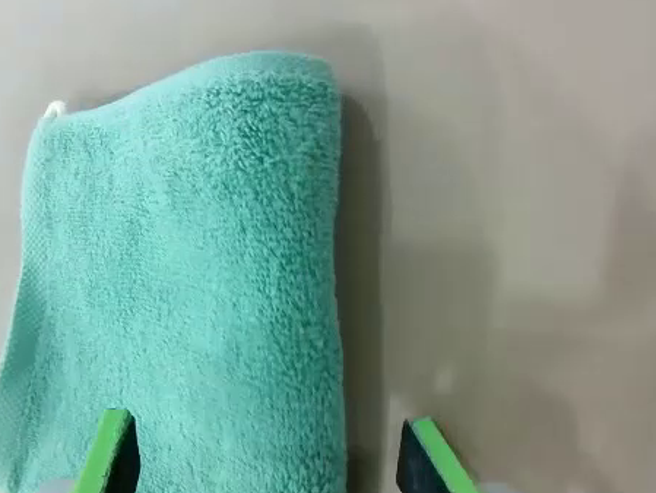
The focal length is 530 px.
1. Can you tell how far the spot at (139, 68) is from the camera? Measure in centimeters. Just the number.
20
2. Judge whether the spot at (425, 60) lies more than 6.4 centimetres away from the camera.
Yes.
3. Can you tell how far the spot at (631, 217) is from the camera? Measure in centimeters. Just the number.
11
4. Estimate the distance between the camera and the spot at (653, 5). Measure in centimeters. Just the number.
10
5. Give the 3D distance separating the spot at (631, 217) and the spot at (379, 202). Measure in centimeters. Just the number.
7
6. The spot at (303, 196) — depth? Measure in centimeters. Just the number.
14
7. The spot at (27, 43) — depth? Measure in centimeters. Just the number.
25
